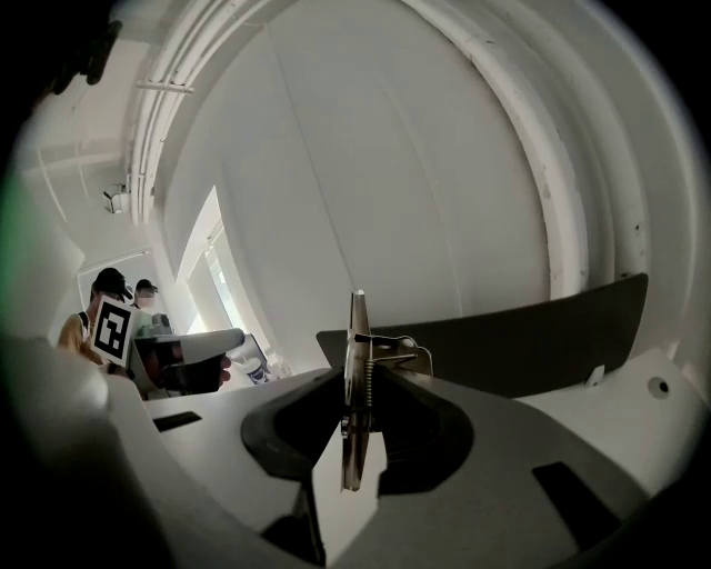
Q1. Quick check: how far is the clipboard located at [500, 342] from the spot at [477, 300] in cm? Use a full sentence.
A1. The spot at [477, 300] lies at a distance from the clipboard located at [500, 342] of about 14 cm.

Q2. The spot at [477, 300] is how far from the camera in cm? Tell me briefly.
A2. The depth at the spot at [477, 300] is 37 cm.

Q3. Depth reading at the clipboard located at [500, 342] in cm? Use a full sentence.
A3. The clipboard located at [500, 342] has a depth from the camera of 24 cm.

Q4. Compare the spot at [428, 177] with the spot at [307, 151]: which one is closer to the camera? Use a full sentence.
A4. Comparing the spot at [428, 177] with the spot at [307, 151], the nearer to the camera is the spot at [428, 177].

